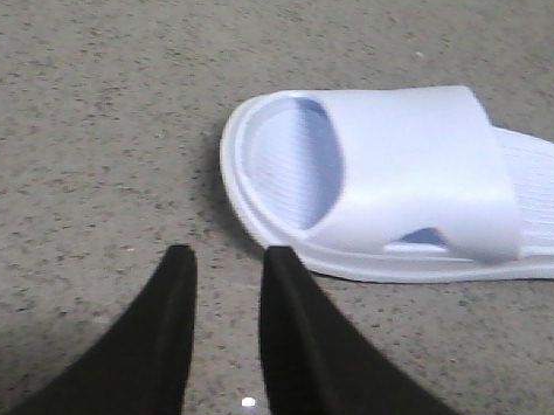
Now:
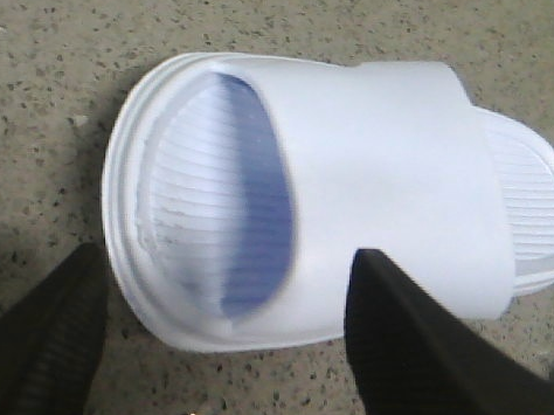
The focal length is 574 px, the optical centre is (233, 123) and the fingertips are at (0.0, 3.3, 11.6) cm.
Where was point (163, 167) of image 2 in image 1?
[259, 146]
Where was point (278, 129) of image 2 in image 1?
[334, 121]
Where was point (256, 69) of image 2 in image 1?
[321, 93]
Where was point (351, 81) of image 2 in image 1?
[388, 98]
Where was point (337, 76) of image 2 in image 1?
[378, 96]
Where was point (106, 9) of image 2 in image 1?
[224, 75]
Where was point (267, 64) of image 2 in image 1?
[329, 91]
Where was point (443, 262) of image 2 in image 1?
[452, 200]
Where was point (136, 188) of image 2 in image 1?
[241, 146]
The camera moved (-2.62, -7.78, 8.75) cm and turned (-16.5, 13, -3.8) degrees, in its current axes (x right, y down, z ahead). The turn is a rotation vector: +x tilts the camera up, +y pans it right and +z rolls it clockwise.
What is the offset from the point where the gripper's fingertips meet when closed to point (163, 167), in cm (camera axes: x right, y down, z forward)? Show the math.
In image 1: (259, 146)
Lens distortion: small
With the camera's turn undone = (259, 146) rotated by (16.5, -13, 3.8) degrees = (130, -27)
Shift in y = -27 − 167 = -194 px
Pixels from centre = -27 − 123 = -150 px
Depth = (focal length × move down − pixels from centre × move ahead) / shift = (574 × (-7.78) − (-150) × 8.75) / (-194) = (-4465.72 − (-1312.5)) / (-194) = -3153.22 / (-194) = 16.3 cm
Right of the camera = (x − centre x) × depth / focal length = (163 − 233) × 16.3 / 574 = -2.0 cm
Down from the camera = (y − centre y) × depth / focal length = (167 − 123) × 16.3 / 574 = 1.2 cm
Offset = (right, down, depth) − fingertips = (-2.0, 1.2, 16.3) − (0.0, 3.3, 11.6) = (-2.0, -2.1, 4.7) cm
Between the fingers? no
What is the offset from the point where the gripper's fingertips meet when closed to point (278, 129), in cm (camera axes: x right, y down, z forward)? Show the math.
In image 1: (334, 121)
Lens distortion: small
With the camera's turn undone = (334, 121) rotated by (16.5, -13, 3.8) degrees = (209, -46)
Shift in y = -46 − 129 = -175 px
Pixels from centre = -46 − 123 = -169 px
Depth = (focal length × move down − pixels from centre × move ahead) / shift = (574 × (-7.78) − (-169) × 8.75) / (-175) = (-4465.72 − (-1478.75)) / (-175) = -2986.97 / (-175) = 17.1 cm
Right of the camera = (x − centre x) × depth / focal length = (278 − 233) × 17.1 / 574 = 1.3 cm
Down from the camera = (y − centre y) × depth / focal length = (129 − 123) × 17.1 / 574 = 0.2 cm
Offset = (right, down, depth) − fingertips = (1.3, 0.2, 17.1) − (0.0, 3.3, 11.6) = (1.3, -3.1, 5.5) cm
Between the fingers? no
